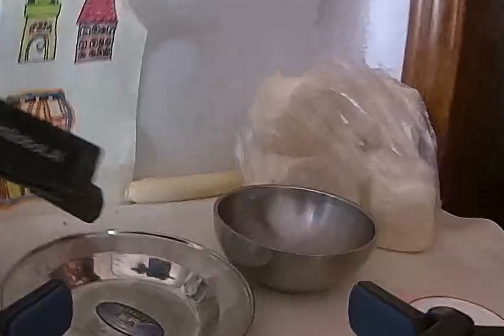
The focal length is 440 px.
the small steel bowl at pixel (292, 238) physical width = 11.2 cm
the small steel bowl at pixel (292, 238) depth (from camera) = 35.4 cm
